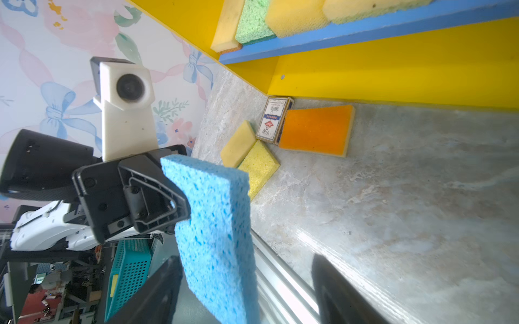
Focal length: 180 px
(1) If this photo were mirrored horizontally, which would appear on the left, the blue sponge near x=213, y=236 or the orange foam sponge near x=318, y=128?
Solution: the orange foam sponge
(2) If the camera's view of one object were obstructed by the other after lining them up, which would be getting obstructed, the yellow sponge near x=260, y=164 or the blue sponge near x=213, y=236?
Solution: the yellow sponge
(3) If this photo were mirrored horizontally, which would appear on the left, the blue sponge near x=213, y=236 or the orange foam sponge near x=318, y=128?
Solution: the orange foam sponge
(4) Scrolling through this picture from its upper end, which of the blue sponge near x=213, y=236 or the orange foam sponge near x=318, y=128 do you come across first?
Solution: the orange foam sponge
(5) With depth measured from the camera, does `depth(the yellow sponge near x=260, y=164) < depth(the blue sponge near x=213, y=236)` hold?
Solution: no
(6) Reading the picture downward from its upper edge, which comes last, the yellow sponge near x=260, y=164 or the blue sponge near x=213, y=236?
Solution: the blue sponge
